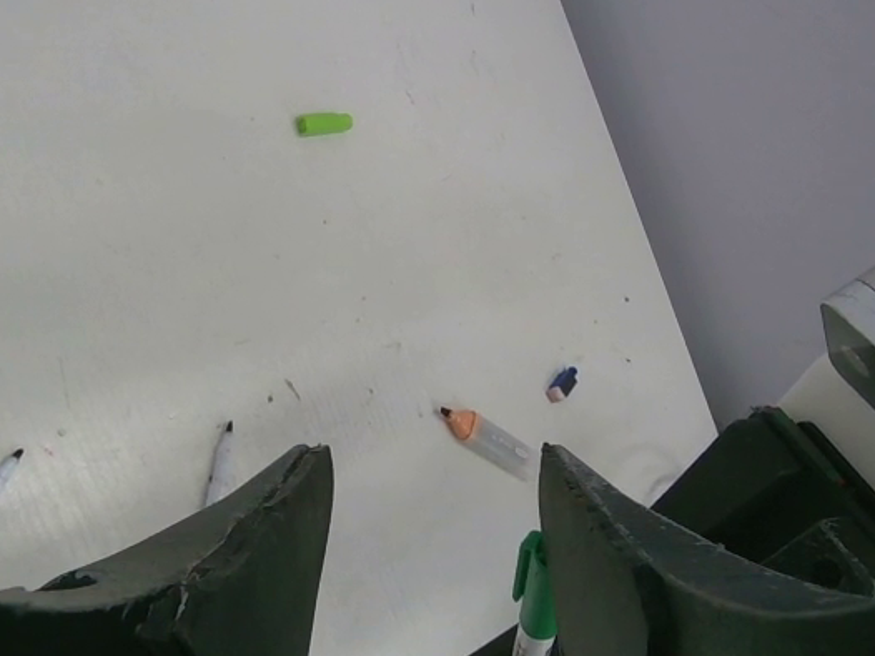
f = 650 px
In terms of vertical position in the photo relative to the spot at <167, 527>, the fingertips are further up.
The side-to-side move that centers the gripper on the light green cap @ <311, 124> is 8 centimeters left.
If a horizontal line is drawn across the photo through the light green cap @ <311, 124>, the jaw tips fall below it.
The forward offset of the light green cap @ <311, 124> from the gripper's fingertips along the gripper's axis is 32 centimeters.
